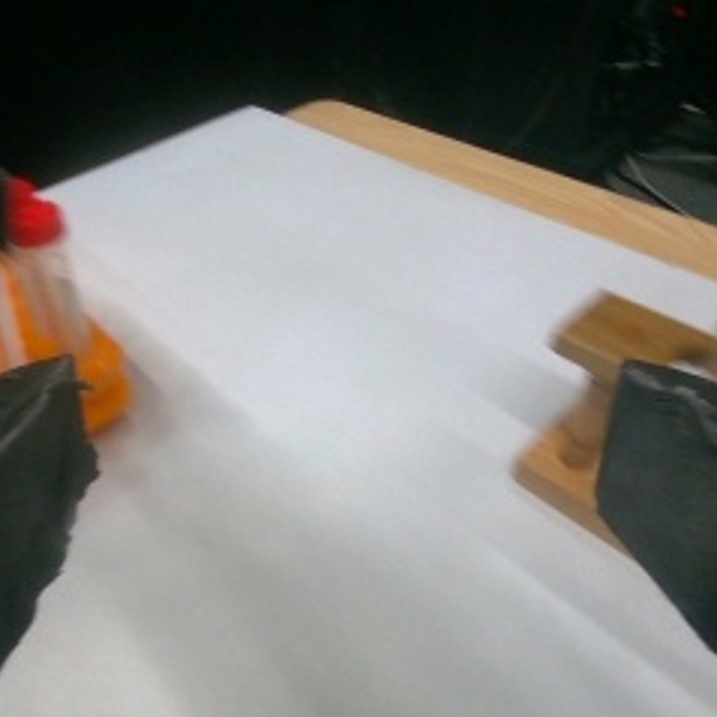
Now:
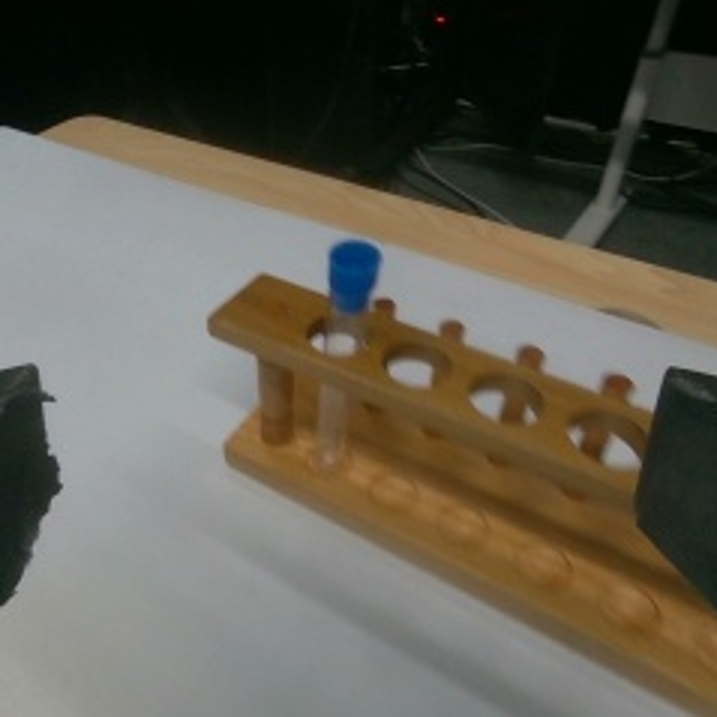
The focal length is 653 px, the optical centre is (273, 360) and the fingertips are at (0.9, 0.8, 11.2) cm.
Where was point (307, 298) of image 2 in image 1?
[663, 324]
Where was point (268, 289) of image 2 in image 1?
[618, 310]
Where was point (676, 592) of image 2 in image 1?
out of view
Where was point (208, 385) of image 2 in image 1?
[485, 393]
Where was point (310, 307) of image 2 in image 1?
[668, 334]
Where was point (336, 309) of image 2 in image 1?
out of view
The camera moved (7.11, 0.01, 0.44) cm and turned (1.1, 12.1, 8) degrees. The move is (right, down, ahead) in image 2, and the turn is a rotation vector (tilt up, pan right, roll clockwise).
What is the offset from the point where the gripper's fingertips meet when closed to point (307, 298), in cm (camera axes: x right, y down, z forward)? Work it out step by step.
In image 1: (663, 324)
Lens distortion: small
Corrected for the turn = (663, 324) rotated by (-1.1, -12.1, -8) degrees = (488, 300)
Shift in x = 488 − 307 = 181 px
Pixels from centre = 488 − 273 = 215 px
Depth = (focal length × move right − pixels from centre × move ahead) / shift = (653 × 7.11 − 215 × 0.44) / 181 = (4642.83 − 94.6) / 181 = 4548.23 / 181 = 25.1 cm
Right of the camera = (x − centre x) × depth / focal length = (307 − 273) × 25.1 / 653 = 1.3 cm
Down from the camera = (y − centre y) × depth / focal length = (298 − 360) × 25.1 / 653 = -2.4 cm
From the fingertips = (right, down, depth) − fingertips = (1.3, -2.4, 25.1) − (0.9, 0.8, 11.2) = (0.4, -3.2, 13.9) cm
If I closed now, would that point be between the fingertips? no
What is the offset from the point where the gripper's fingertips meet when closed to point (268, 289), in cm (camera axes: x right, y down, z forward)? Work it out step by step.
In image 1: (618, 310)
Lens distortion: small
Corrected for the turn = (618, 310) rotated by (-1.1, -12.1, -8) degrees = (449, 292)
Shift in x = 449 − 268 = 181 px
Pixels from centre = 449 − 273 = 176 px
Depth = (focal length × move right − pixels from centre × move ahead) / shift = (653 × 7.11 − 176 × 0.44) / 181 = (4642.83 − 77.44) / 181 = 4565.39 / 181 = 25.2 cm
Right of the camera = (x − centre x) × depth / focal length = (268 − 273) × 25.2 / 653 = -0.2 cm
Down from the camera = (y − centre y) × depth / focal length = (289 − 360) × 25.2 / 653 = -2.7 cm
From the fingertips = (right, down, depth) − fingertips = (-0.2, -2.7, 25.2) − (0.9, 0.8, 11.2) = (-1.1, -3.5, 14.0) cm
If I closed now, would that point be between the fingertips? no
